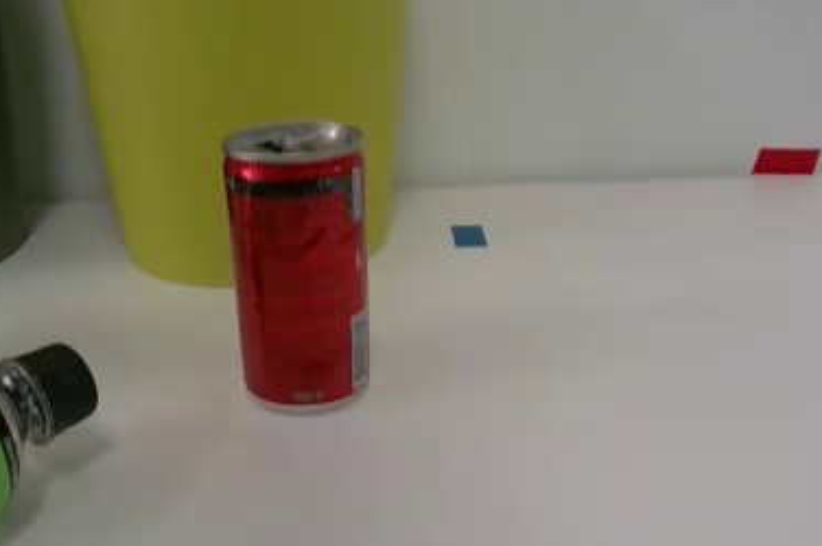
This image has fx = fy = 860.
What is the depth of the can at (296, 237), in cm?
33.1
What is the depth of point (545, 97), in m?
0.579
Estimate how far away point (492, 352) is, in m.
0.386
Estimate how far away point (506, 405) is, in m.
0.345
